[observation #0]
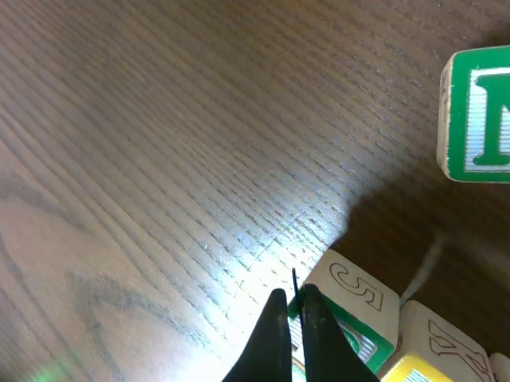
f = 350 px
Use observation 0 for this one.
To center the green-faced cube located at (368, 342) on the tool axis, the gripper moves 22 mm to the right and 4 mm down.
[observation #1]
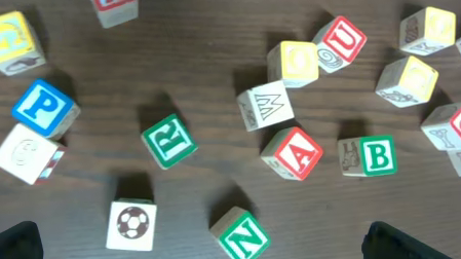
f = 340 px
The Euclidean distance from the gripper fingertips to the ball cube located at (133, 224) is 136 mm.
